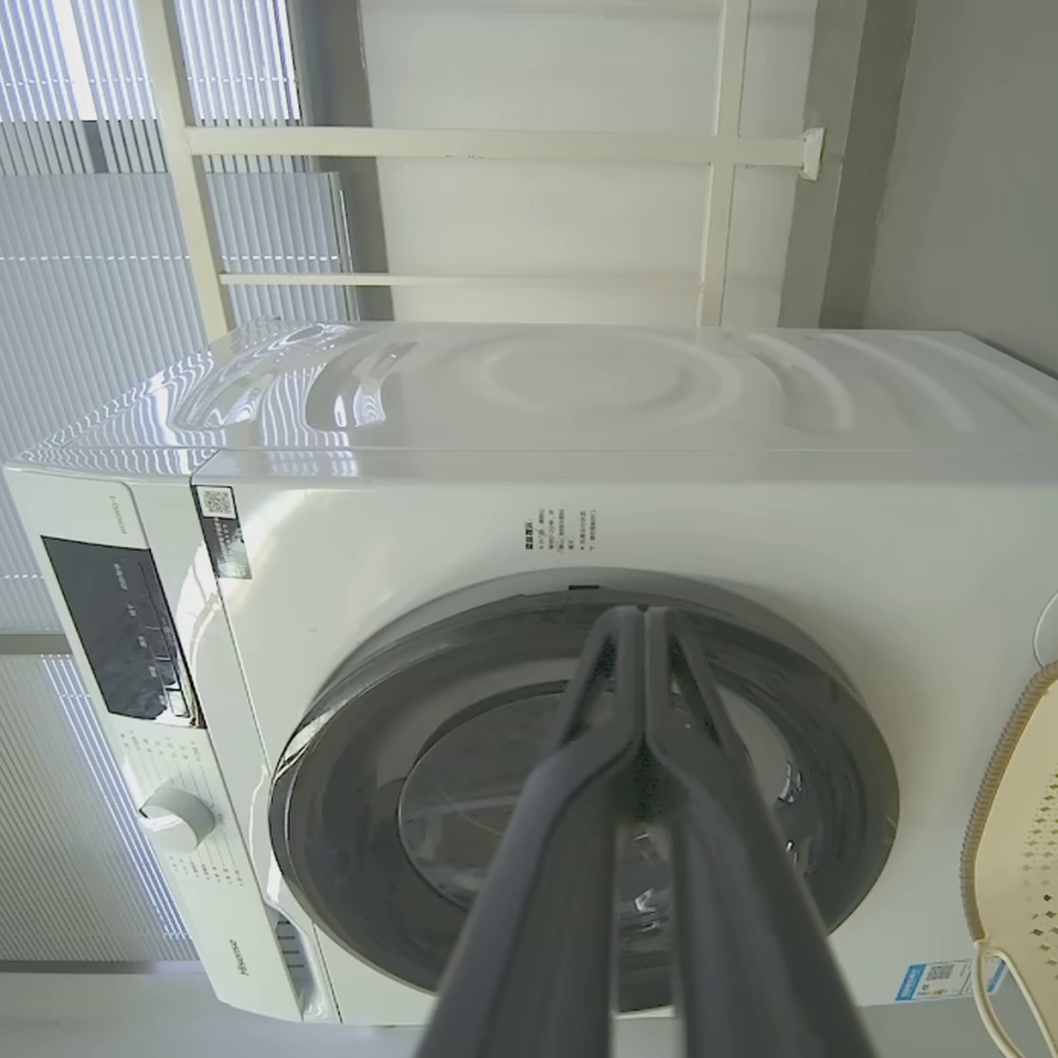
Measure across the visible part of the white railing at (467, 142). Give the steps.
Real size ≈ 89.3 cm
Opposite edges: (163, 149), (823, 135)
Size in pixels = √((823 - 163)² + (149 - 135)²) = 660 px
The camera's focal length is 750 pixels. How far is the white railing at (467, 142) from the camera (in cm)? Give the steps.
Distance = focal length · real size / size in pixels = 750 · 89.3 / 660 = 101.5 cm
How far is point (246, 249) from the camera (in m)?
1.11
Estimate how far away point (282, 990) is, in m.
0.69
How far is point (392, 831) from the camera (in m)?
0.56
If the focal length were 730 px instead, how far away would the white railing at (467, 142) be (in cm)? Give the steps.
Distance = focal length · real size / size in pixels = 730 · 89.3 / 660 = 98.8 cm
